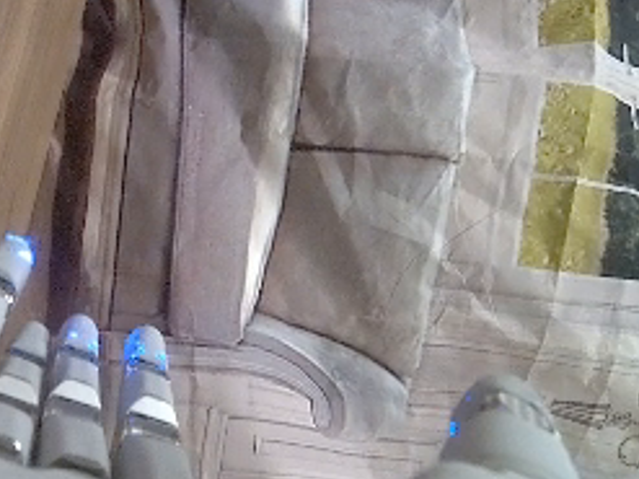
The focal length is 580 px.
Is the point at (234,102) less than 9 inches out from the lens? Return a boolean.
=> false
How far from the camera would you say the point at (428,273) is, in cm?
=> 58.3 centimeters or so.
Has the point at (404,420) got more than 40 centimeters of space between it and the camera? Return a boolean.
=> true
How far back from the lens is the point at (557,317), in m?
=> The point at (557,317) sits about 0.592 meters away.
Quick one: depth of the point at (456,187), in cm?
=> Roughly 59.0 centimeters.
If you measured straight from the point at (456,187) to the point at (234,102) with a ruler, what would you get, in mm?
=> That's roughly 213 millimeters.
